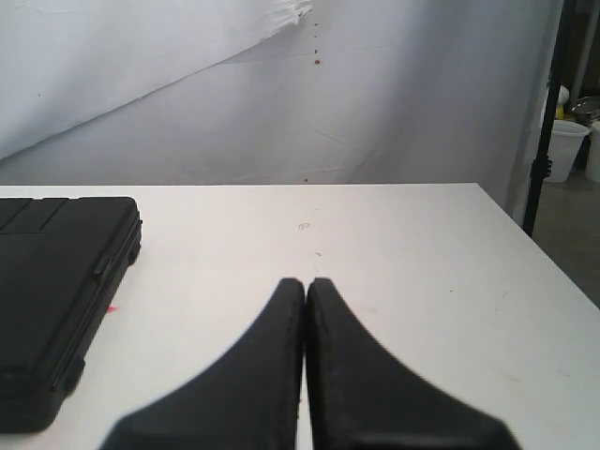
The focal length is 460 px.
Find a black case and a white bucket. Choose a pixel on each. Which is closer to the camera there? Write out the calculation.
Black case: pixel (67, 250), depth ≈ 42.5 cm
White bucket: pixel (567, 133), depth ≈ 259.2 cm
Comparison: 42.5 < 259.2
Answer: black case
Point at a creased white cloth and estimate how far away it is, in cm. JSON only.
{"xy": [78, 58], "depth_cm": 86.4}
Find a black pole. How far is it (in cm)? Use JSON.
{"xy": [540, 168], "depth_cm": 96.6}
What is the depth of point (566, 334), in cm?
42.1
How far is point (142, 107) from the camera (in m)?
0.92
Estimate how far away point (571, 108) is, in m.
3.27
